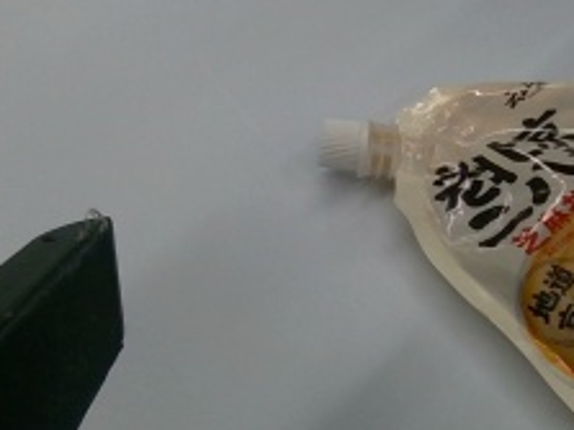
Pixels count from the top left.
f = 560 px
Question: depth of pixel x=379, y=263
In centimeters, please. Round it. Number only.
Answer: 18

Question: Please tell me the depth of pixel x=117, y=104 as seen from the camera. In centimeters, please. Round it. Number only.
Answer: 26

Question: What's the camera's distance to pixel x=32, y=299? In centimeters, please. Round it. Number only.
Answer: 7

Question: Distance from camera: which is greater, pixel x=19, y=384 or pixel x=50, y=137?
Answer: pixel x=50, y=137

Question: Find the depth of pixel x=307, y=325. In centimeters, please. Round it. Number only.
Answer: 17

